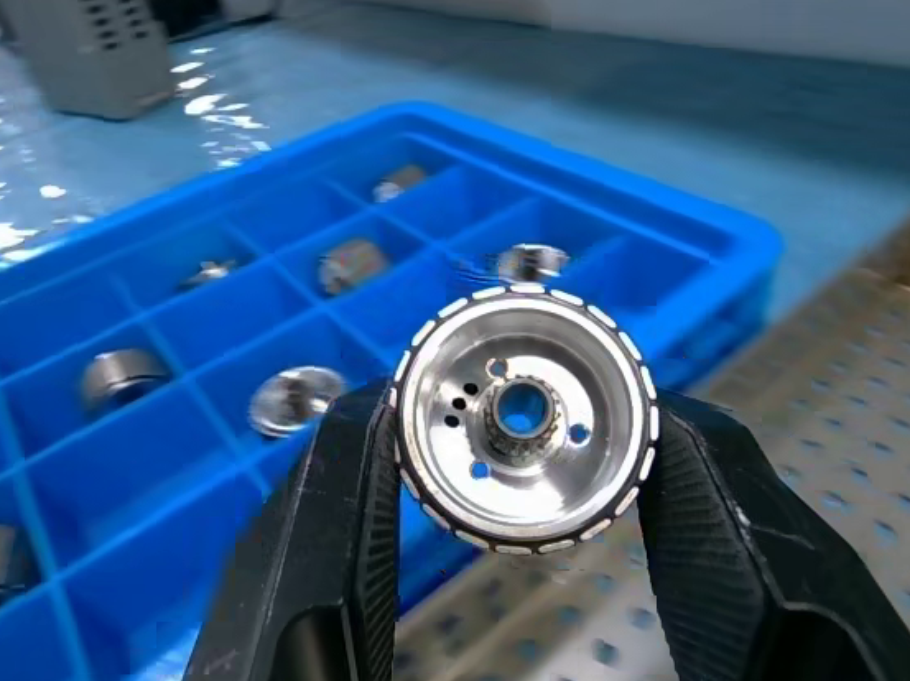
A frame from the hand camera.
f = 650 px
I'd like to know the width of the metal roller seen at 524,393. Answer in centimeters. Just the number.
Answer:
3.4
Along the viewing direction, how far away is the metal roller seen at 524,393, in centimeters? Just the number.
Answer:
9.2
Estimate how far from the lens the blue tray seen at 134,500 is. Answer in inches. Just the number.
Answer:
8.8
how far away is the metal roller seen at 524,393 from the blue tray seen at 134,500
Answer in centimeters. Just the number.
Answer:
18.3
